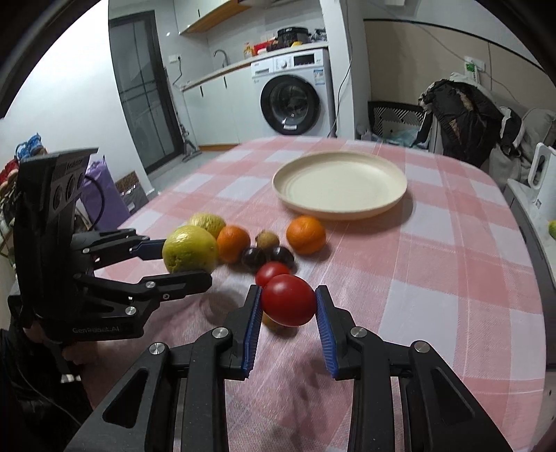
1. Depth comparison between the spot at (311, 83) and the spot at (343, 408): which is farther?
the spot at (311, 83)
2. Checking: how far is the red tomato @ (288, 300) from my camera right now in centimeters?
9.4 cm
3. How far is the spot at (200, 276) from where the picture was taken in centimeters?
14.3 cm
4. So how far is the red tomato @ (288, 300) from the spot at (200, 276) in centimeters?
8.1 cm
